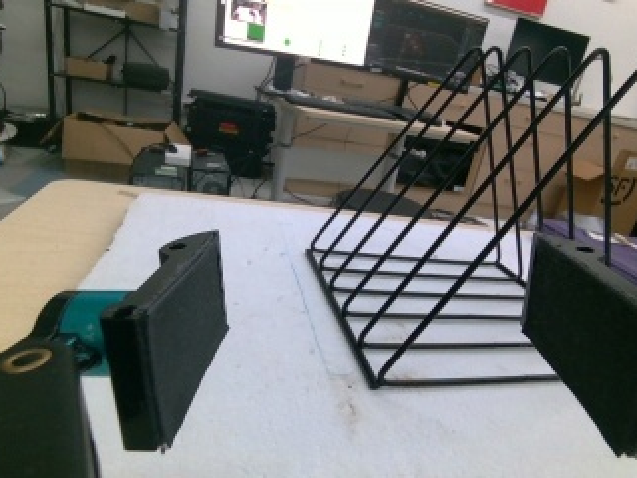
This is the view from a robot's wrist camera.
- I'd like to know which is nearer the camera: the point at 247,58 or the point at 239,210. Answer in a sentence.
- I'd say the point at 239,210.
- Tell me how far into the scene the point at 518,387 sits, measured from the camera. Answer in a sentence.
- That's 24.2 cm.
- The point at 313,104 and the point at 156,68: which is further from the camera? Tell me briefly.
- The point at 156,68.
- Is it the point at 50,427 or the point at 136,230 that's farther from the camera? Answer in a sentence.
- The point at 136,230 is farther.
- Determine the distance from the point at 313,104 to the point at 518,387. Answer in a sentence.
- They're about 145.7 cm apart.
